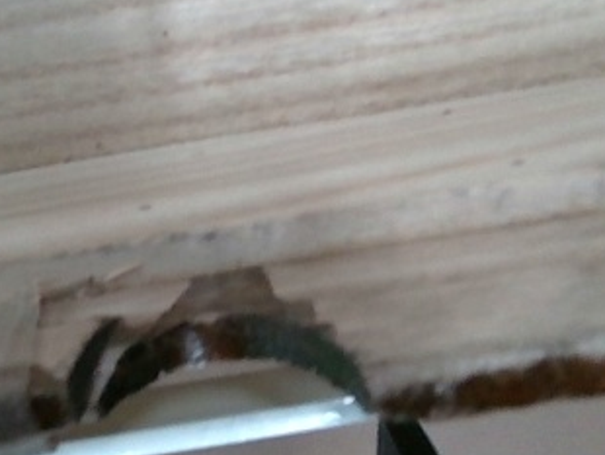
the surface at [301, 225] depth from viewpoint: 130 mm
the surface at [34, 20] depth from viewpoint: 146 mm
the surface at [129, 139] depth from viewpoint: 160 mm
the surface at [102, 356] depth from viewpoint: 99 mm
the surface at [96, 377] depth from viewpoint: 96 mm
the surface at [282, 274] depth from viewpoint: 119 mm
